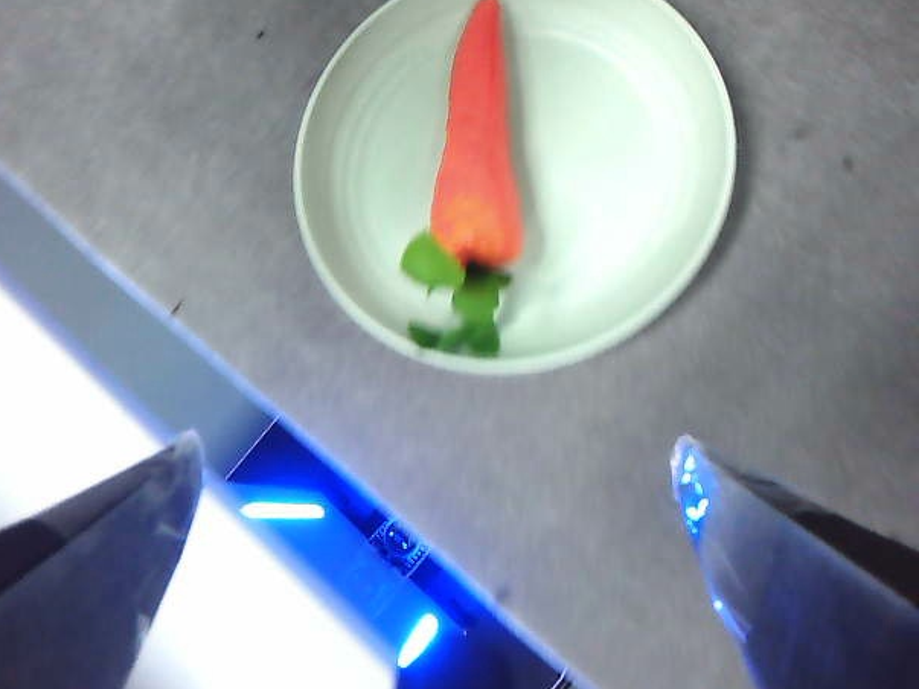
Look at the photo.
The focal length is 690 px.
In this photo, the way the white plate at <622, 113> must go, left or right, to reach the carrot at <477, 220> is left.
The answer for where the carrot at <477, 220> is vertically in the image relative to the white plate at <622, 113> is down.
